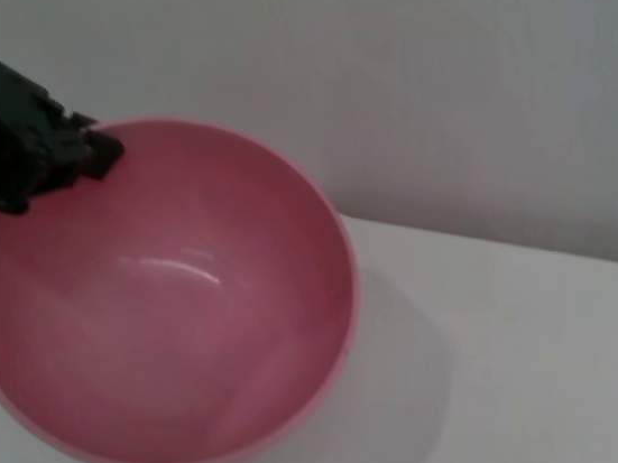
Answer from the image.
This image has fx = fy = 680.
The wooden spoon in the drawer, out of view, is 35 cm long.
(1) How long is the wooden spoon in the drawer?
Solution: The wooden spoon is 35 cm long.
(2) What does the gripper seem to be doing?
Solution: It seems to be holding a bowl at a tilt by its rim.
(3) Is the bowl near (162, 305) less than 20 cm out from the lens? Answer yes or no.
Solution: no
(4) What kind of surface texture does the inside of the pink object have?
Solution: It is smooth and plain, with a slight shine.
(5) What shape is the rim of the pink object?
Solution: Round
